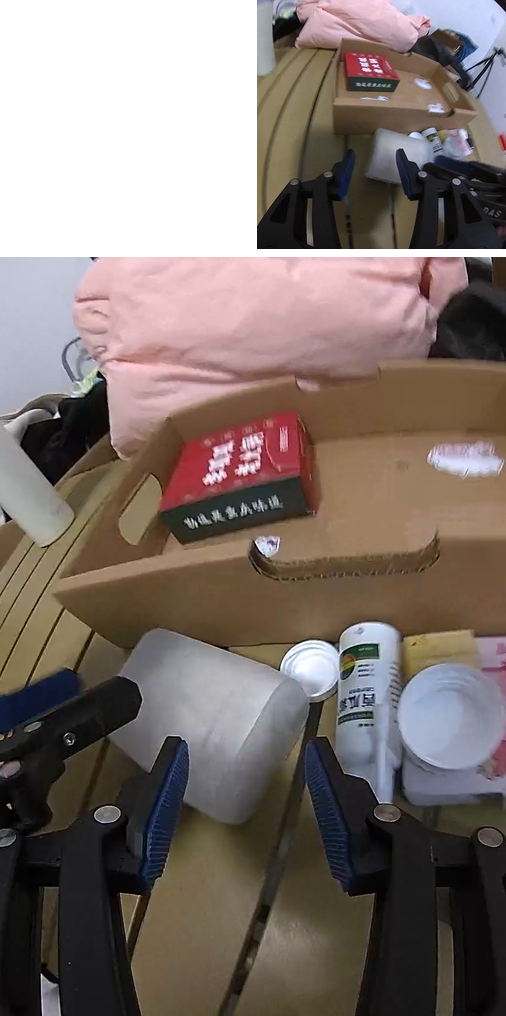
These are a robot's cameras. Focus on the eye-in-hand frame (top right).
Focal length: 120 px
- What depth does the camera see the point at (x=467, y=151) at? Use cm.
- 20.9 cm or so.
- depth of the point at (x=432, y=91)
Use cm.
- Close to 32.1 cm.
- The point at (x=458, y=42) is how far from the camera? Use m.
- Roughly 0.416 m from the viewpoint.
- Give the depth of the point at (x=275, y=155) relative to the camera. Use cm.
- Looks like 10.8 cm.
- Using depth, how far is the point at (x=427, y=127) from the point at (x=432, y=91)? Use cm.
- About 17.3 cm.
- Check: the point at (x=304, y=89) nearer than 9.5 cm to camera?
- no
